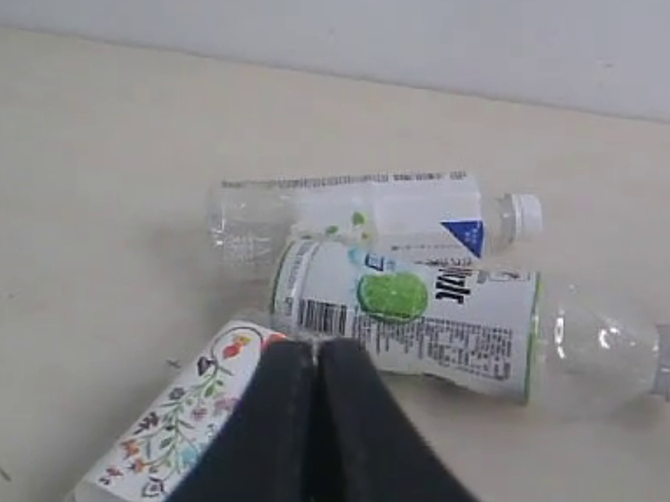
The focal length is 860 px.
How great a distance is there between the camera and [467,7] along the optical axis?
725mm

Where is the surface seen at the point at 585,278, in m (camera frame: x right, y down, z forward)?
(0.159, 0.017, 0.560)

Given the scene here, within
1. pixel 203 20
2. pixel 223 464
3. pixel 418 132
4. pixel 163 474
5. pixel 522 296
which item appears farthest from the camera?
pixel 203 20

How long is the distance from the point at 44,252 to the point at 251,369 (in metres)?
0.256

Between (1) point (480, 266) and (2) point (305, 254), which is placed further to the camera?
(1) point (480, 266)

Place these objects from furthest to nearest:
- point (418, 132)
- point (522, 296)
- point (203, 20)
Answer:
point (203, 20), point (418, 132), point (522, 296)

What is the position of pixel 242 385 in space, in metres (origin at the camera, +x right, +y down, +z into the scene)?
(-0.044, 0.063, 0.415)

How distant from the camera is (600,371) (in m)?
0.443

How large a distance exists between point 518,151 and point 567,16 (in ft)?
0.392

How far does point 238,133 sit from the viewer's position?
734mm

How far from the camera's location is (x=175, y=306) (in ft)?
1.825

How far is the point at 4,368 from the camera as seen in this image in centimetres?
52.1

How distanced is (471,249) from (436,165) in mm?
153

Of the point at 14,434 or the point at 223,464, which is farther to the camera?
the point at 14,434

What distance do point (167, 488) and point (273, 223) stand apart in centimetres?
19.9

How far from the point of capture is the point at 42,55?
2.916 ft

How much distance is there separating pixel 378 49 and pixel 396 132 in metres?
0.109

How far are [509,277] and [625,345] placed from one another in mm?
64

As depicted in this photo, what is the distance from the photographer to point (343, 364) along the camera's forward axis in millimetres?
109

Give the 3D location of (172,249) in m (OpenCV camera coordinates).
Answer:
(-0.114, -0.001, 0.605)

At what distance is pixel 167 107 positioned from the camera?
780mm

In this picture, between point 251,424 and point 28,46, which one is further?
point 28,46

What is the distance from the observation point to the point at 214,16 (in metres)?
0.844
